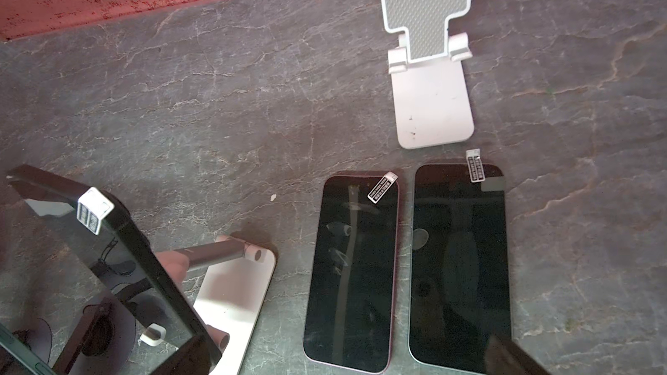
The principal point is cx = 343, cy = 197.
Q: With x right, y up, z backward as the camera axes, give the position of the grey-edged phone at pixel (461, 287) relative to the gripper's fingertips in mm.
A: (90, -17, -120)
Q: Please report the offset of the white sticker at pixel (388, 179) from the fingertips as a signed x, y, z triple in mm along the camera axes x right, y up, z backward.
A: (40, 62, -156)
